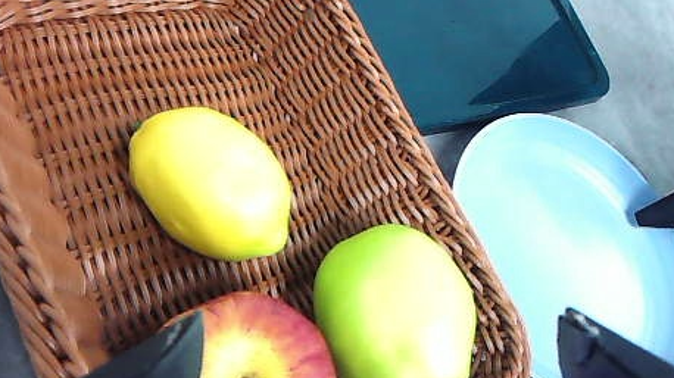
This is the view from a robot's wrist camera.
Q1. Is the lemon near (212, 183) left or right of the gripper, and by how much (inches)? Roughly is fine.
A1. left: 3

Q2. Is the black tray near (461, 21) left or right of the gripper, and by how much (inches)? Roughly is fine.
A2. right: 2

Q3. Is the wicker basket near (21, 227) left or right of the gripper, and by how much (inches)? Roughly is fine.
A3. left: 5

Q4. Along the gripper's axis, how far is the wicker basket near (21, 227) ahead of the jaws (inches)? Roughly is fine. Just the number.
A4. 4

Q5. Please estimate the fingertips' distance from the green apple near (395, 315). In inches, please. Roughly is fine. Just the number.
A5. 6

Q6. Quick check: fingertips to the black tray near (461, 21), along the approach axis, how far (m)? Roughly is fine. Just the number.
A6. 0.40

